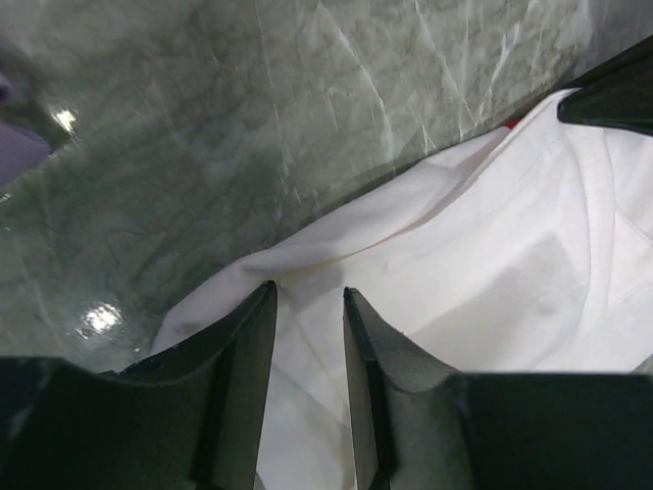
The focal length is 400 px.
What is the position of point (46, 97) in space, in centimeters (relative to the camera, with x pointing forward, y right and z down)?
(11.4, -8.0, -4.3)

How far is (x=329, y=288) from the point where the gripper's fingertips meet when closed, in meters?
0.026

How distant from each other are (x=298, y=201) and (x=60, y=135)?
0.081 metres

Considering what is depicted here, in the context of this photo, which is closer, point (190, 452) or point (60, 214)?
point (190, 452)

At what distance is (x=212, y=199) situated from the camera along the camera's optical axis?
14.3 cm

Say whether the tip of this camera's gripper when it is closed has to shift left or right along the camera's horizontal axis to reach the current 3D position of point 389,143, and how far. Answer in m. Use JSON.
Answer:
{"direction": "right", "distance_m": 0.033}

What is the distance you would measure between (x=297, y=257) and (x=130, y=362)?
0.074m

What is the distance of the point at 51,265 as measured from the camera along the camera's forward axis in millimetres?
128

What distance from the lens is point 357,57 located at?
0.149 metres

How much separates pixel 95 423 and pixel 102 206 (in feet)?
0.343

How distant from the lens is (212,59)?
12.9cm

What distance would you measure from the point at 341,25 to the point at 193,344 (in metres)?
0.121

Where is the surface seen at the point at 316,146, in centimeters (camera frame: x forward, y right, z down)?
(15.4, -0.3, -3.9)

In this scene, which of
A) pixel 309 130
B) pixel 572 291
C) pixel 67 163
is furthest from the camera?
pixel 572 291

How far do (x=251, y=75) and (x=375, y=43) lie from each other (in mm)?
51

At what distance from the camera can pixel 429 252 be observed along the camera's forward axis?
18.6 centimetres

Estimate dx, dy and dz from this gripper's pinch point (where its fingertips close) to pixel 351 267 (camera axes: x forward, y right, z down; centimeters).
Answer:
(2.4, 1.7, -0.9)

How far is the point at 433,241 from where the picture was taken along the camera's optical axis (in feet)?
0.602

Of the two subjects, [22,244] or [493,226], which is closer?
[22,244]

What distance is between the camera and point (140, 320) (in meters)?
0.146

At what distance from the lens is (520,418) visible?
0.032m

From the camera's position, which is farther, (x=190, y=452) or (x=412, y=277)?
(x=412, y=277)

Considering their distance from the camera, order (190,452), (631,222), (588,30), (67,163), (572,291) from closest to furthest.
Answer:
(190,452)
(67,163)
(588,30)
(572,291)
(631,222)

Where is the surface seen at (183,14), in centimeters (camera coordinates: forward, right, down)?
(12.1, -4.4, -7.1)

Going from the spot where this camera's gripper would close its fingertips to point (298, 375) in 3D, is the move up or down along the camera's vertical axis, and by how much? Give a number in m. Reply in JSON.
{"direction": "down", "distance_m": 0.040}

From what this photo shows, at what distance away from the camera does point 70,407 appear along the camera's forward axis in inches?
1.47
